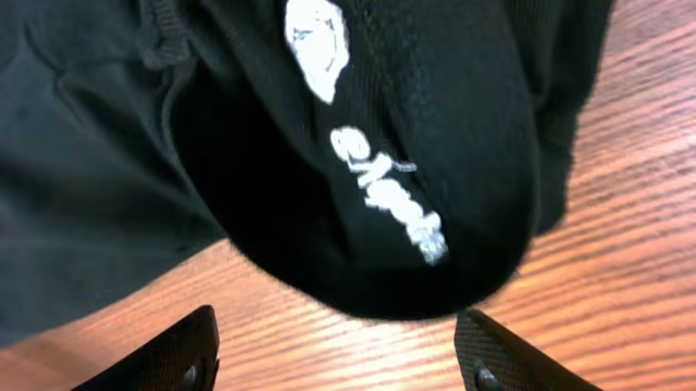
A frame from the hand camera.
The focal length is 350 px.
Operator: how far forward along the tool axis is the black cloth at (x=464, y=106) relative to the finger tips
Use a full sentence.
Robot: The along-axis distance from the fingertips to the black cloth works out to 0.8 in.
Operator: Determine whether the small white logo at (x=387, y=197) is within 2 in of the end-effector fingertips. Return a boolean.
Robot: true
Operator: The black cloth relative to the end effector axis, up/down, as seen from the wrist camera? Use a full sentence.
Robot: The up/down move of the end effector in its own frame that lines it up with the black cloth is 2.1 in up.
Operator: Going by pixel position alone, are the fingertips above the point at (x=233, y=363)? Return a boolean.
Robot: True.
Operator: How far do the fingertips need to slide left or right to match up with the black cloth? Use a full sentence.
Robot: The side-to-side move that centers the gripper on the black cloth is 1.2 in right.
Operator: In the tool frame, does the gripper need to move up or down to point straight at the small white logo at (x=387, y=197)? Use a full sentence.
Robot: In the gripper's own frame, the vertical direction toward the small white logo at (x=387, y=197) is up.
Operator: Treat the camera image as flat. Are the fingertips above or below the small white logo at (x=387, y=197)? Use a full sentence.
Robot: The fingertips appear below the small white logo at (x=387, y=197) in the camera image.
